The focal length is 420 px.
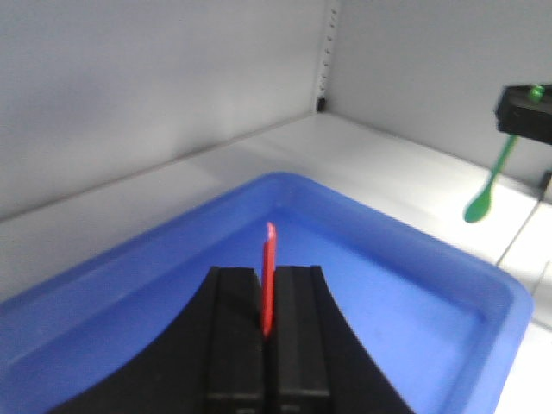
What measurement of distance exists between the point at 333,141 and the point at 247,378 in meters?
0.560

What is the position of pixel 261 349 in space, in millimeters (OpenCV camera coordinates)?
(-1, 33, 87)

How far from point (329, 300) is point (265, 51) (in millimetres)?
525

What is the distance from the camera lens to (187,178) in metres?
0.495

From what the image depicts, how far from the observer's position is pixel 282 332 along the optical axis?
0.294 ft

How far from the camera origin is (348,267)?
37.5cm

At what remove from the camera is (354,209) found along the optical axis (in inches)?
16.01

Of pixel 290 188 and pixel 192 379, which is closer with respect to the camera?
pixel 192 379

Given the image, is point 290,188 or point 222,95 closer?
point 290,188

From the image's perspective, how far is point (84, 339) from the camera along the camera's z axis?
0.288 meters

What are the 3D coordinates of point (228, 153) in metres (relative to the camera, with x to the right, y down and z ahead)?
(-0.048, -0.045, 0.557)

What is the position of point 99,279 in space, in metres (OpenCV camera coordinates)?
(-0.120, 0.066, 0.310)

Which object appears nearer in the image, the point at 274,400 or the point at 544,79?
the point at 274,400

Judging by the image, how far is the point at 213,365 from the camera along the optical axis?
0.267 ft

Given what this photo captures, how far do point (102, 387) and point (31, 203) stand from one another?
40.9 centimetres

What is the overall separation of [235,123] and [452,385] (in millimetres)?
420

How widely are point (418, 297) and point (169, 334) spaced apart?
0.308 m

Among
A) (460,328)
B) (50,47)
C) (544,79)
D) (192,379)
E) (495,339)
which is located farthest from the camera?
(544,79)

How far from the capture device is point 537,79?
1.700ft

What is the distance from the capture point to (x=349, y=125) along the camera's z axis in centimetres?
67.8

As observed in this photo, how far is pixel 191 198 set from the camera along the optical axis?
0.457 metres

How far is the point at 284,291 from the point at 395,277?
29.1 centimetres

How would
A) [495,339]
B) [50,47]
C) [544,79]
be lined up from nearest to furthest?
[495,339], [50,47], [544,79]
